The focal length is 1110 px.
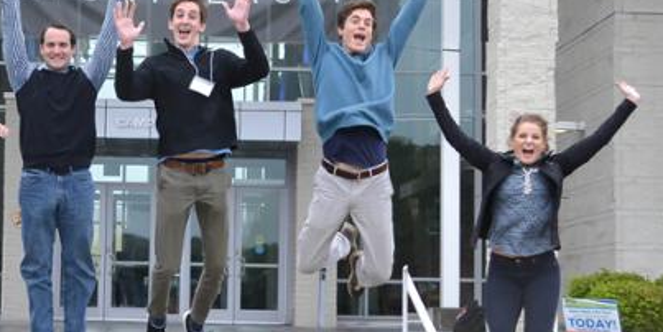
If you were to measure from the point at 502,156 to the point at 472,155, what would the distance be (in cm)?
18

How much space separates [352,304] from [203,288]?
50.6 feet

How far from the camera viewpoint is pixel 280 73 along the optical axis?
72.0 feet

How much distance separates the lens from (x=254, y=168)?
70.7 feet

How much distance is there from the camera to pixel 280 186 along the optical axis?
845 inches

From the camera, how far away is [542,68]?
47.1 feet

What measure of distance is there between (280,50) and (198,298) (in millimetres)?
15491

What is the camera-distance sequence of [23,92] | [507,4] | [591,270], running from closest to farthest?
[23,92]
[507,4]
[591,270]

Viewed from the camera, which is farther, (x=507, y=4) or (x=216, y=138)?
(x=507, y=4)

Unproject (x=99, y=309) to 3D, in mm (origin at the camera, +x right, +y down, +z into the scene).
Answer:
(-4476, 2783, 21154)

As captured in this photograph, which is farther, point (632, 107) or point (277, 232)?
point (277, 232)

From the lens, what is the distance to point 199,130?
21.6ft

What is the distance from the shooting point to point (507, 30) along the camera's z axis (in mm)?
14387

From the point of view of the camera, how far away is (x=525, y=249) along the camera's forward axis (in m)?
6.51

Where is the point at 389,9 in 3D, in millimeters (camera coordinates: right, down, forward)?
(724, -2012, 14582)

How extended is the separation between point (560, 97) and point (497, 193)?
12489mm

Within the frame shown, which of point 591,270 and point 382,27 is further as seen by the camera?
point 591,270

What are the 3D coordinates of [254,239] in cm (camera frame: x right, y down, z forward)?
(-149, 142, 2152)

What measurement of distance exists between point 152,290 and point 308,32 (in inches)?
73.2

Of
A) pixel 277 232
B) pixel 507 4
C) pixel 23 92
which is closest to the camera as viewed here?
pixel 23 92

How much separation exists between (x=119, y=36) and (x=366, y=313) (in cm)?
1611

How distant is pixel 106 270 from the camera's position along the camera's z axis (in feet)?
69.2

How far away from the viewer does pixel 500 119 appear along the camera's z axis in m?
14.2
